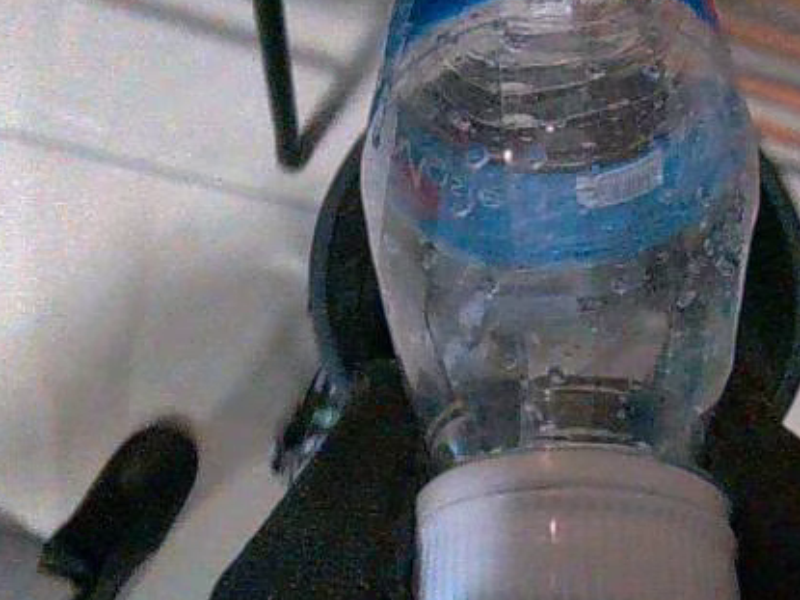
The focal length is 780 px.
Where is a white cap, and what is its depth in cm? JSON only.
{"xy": [571, 585], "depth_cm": 5.9}
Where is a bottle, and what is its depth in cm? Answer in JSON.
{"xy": [558, 170], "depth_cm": 8.1}
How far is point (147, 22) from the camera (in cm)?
65.4
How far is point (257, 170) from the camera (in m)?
0.634
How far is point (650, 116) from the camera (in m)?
0.084
